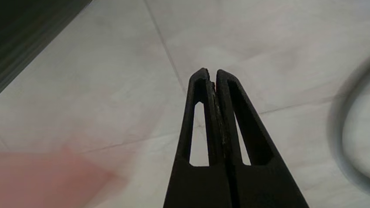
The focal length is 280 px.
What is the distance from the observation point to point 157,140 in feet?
1.26

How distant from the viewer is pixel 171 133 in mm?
381

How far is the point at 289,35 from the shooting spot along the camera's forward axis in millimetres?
306

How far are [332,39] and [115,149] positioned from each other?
0.30 meters

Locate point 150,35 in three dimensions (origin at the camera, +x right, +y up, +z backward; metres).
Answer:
(-0.039, 0.079, -0.318)

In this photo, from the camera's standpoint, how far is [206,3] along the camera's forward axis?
300mm

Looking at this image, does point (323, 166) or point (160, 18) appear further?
point (323, 166)

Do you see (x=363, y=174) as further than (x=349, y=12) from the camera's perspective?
Yes

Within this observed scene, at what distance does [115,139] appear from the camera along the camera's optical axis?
1.265 ft

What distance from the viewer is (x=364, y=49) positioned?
0.987ft

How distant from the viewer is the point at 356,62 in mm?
309

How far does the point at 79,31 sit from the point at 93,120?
0.387 ft

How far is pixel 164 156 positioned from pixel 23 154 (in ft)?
0.68

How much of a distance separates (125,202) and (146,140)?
12.0 cm

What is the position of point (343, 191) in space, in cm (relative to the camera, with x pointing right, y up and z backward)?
(23.2, -12.8, -40.8)

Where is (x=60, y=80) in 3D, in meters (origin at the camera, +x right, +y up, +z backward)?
(-0.152, 0.029, -0.345)

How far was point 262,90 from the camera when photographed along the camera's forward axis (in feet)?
1.13

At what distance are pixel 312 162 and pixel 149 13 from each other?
0.30 meters

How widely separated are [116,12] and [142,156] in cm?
19.6

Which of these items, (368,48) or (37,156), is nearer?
(368,48)

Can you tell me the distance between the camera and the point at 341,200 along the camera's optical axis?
41.7 centimetres
